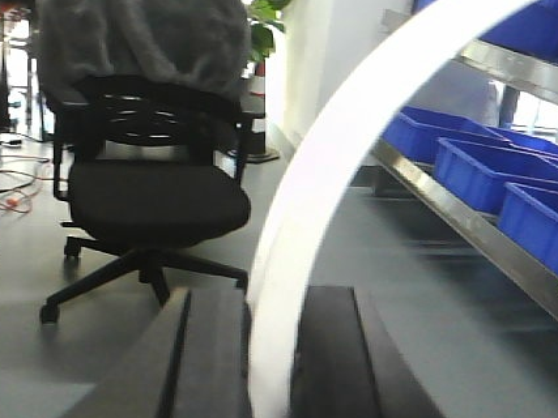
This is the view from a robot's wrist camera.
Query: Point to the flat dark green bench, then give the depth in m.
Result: I don't see the flat dark green bench anywhere in the frame.
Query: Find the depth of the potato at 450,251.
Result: I don't see the potato anywhere in the frame.
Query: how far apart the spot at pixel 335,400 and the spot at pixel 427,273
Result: ~2.41m
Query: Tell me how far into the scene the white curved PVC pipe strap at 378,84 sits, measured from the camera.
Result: ~0.09m
